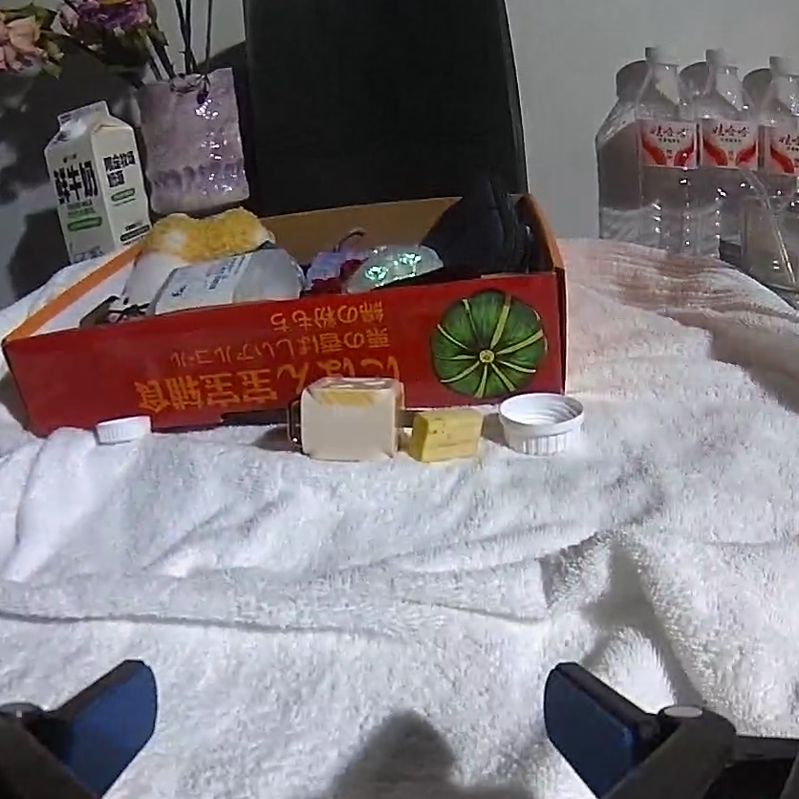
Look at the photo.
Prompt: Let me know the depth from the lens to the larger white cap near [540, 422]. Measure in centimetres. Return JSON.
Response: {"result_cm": 32.6}

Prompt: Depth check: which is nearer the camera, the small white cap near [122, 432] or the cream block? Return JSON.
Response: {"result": "cream block"}

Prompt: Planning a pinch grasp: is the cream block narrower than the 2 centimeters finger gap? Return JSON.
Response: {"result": false}

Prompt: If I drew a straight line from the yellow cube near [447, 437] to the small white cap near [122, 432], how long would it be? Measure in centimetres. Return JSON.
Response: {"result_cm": 16.7}

